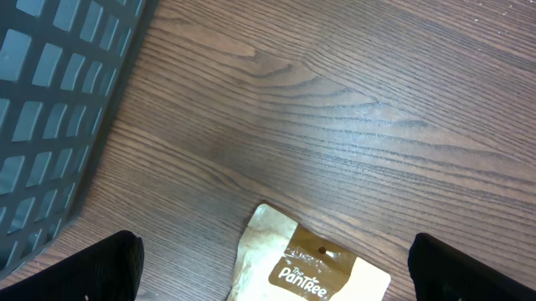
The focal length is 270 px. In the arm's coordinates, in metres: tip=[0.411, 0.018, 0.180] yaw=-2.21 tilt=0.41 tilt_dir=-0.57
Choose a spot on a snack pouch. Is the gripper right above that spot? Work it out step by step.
Snack pouch: at (311, 269)
Going straight down, the gripper lands at: (273, 176)
Offset right in the picture ≈ 0.039 m
Offset up in the picture ≈ -0.092 m
Picture right, in the arm's axes = (cos(yaw), sin(yaw)) = (cos(-2.21), sin(-2.21)) = (-0.597, -0.803)
Picture up, in the arm's axes = (-sin(yaw), cos(yaw)) = (0.803, -0.597)
Move = offset right * picture right + offset up * picture up = 0.039 * (-0.597, -0.803) + (-0.092) * (0.803, -0.597) = (-0.097, 0.024) m
Goal = tip + move = (0.411, 0.018) + (-0.097, 0.024) = (0.314, 0.042) m
Length of the move = sqrt((-0.097)^2 + 0.024^2) = 0.100 m
Lined up (within 0.02 m)? 0.100 >= 0.02, so no
